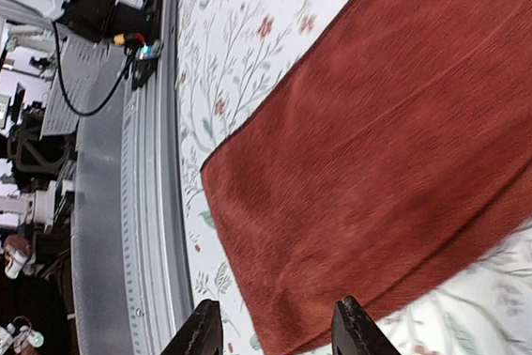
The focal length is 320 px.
Query: is the reddish-brown towel at (414, 138) more right than the gripper fingers
Result: Yes.
Query: How far is the reddish-brown towel at (414, 138) from where the picture was taken? Answer in inches.
Result: 5.5
